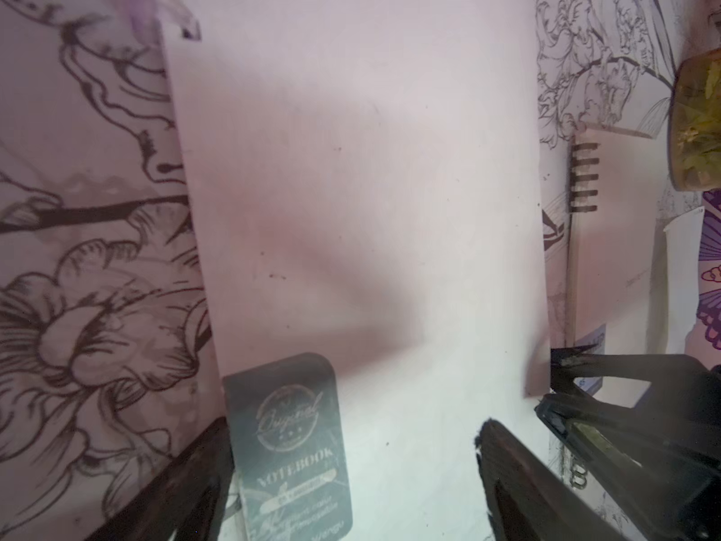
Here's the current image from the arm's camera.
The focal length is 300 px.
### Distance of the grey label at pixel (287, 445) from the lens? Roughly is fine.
About 10 cm

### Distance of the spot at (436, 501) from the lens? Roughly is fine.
About 14 cm

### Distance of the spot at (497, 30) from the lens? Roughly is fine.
About 13 cm

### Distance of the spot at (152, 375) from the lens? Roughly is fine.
About 8 cm

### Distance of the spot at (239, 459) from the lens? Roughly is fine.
About 9 cm

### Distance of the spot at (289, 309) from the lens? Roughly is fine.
About 10 cm

